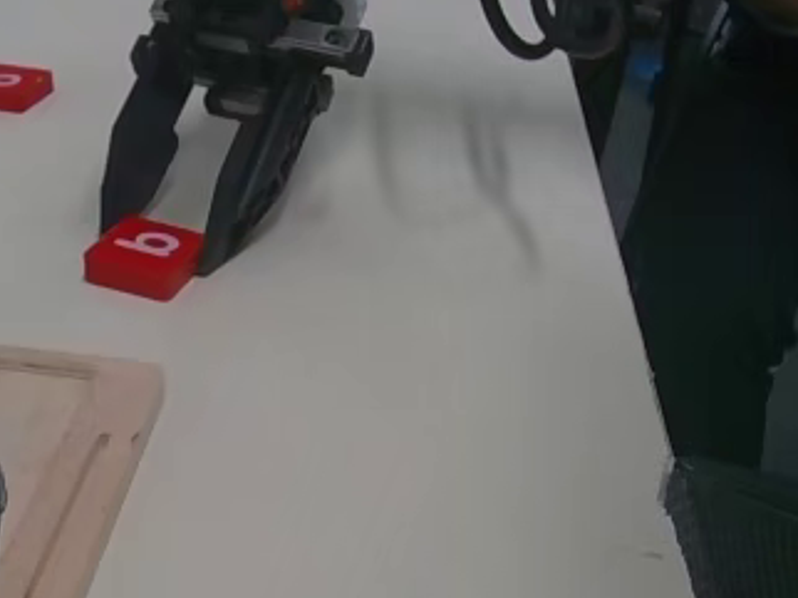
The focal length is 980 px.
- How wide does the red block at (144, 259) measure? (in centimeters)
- Close to 3.2 cm.
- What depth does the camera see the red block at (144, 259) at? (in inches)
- 11.9 in or so.
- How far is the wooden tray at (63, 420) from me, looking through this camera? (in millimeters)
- 247 mm.
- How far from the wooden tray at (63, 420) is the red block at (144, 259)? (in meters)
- I get 0.075 m.
